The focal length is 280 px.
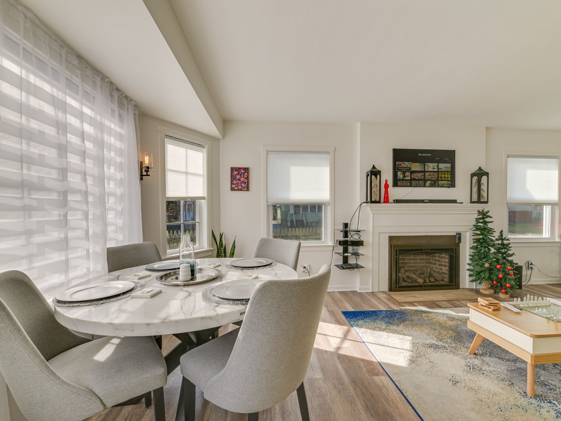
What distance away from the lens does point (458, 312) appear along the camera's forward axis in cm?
319

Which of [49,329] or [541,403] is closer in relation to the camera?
[49,329]

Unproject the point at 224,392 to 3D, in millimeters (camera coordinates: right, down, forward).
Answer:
(-220, 719, 1111)

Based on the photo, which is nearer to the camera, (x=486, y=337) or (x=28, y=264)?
(x=28, y=264)

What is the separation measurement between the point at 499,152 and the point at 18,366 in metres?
5.62

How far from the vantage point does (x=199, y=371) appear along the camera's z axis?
123 cm

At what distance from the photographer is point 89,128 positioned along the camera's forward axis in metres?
2.16

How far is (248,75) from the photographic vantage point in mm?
2606

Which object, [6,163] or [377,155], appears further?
[377,155]

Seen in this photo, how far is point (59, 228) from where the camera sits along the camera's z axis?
68.6 inches

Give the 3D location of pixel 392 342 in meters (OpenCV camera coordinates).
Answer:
(1.02, 1.20, 2.49)

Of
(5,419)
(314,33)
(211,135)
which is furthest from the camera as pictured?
(211,135)

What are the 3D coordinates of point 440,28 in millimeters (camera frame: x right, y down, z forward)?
(1081, -1223, 1834)

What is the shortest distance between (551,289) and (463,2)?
15.0ft

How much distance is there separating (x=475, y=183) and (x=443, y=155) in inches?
25.1

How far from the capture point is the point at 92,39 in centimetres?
169

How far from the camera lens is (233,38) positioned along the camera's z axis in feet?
6.60

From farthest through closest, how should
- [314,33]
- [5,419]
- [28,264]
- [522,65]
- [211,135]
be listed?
1. [211,135]
2. [522,65]
3. [314,33]
4. [28,264]
5. [5,419]

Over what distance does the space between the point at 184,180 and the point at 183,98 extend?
130 centimetres

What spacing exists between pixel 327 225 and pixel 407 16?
9.34 ft

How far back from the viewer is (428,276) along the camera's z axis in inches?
163

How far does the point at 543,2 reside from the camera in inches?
62.1

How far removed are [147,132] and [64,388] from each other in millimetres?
2699
